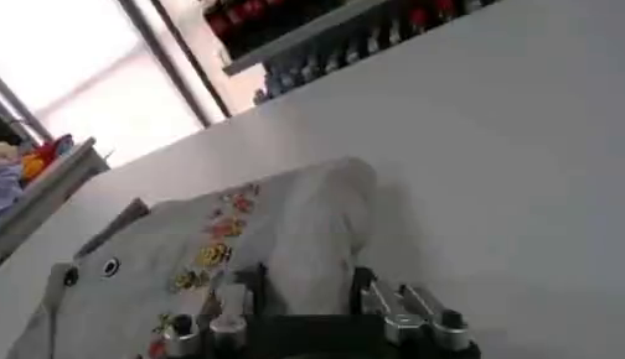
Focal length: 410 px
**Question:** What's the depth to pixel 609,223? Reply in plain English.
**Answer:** Looking through the camera, pixel 609,223 is about 178 millimetres away.

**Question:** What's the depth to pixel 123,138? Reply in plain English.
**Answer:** Looking through the camera, pixel 123,138 is about 2607 millimetres away.

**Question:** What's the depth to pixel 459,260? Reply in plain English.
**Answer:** Looking through the camera, pixel 459,260 is about 199 millimetres away.

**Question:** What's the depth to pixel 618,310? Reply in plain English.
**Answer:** Looking through the camera, pixel 618,310 is about 149 millimetres away.

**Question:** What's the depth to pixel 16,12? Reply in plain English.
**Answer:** Looking through the camera, pixel 16,12 is about 2234 millimetres away.

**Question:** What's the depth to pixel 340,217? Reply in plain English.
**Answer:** Looking through the camera, pixel 340,217 is about 229 millimetres away.

